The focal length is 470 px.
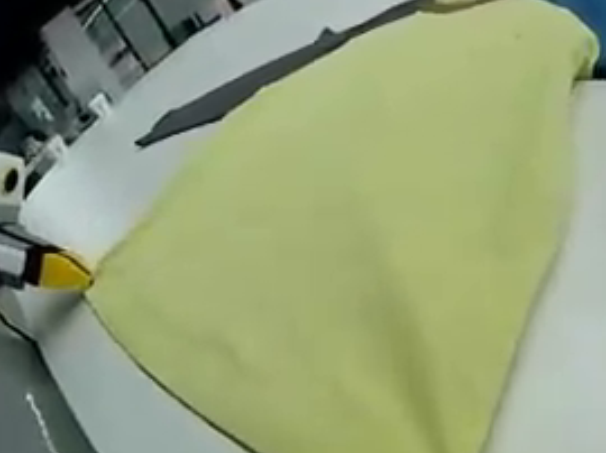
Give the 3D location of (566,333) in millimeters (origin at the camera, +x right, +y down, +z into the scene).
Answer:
(77, 32, 122)

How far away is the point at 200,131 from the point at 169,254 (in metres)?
0.24

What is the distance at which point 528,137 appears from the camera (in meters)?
0.19

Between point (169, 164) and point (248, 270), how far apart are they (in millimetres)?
291

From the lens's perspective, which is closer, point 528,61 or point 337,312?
point 337,312

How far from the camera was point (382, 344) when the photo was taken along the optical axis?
156 mm

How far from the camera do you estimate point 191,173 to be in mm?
396

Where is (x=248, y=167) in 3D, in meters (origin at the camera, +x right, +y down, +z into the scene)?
(-0.040, -0.041, 0.330)

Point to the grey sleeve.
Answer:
(265, 79)

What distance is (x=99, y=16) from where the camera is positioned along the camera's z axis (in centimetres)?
524.4

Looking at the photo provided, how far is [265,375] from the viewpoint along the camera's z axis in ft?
0.60

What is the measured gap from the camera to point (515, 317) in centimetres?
13.6

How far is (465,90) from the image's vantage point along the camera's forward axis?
247mm

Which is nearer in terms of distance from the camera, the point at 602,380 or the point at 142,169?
the point at 602,380

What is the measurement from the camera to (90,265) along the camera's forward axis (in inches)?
16.44

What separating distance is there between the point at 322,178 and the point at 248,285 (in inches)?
2.87

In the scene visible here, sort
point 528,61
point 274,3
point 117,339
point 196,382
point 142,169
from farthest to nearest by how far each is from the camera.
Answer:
1. point 274,3
2. point 142,169
3. point 117,339
4. point 528,61
5. point 196,382
